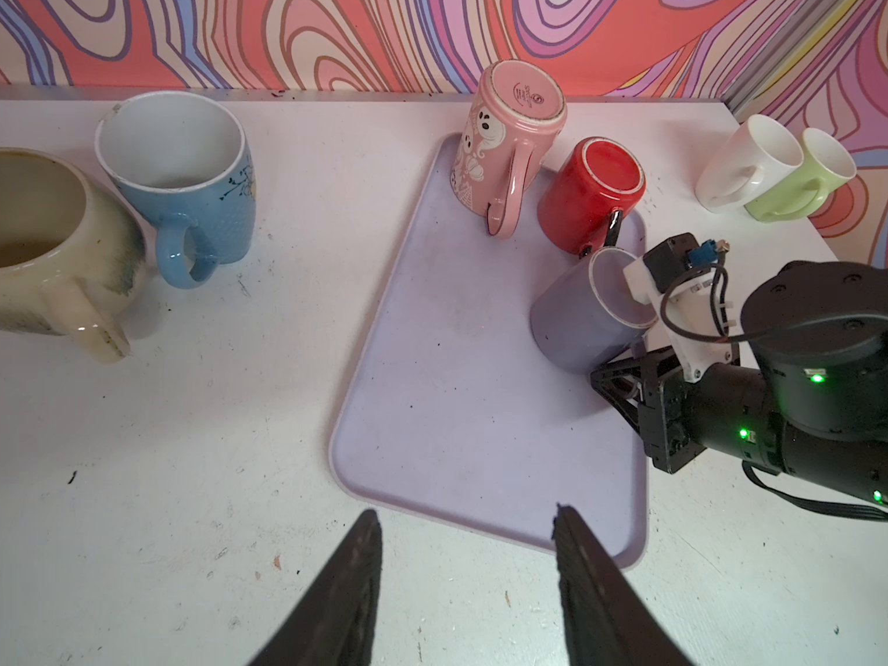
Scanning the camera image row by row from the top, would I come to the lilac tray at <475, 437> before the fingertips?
Yes.
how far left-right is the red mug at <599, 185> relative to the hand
13.1 cm to the right.
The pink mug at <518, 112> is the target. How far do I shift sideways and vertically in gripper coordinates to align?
4.6 cm to the right; 8.1 cm up.
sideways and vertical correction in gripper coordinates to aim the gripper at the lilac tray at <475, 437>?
0.8 cm to the right; 14.7 cm down.
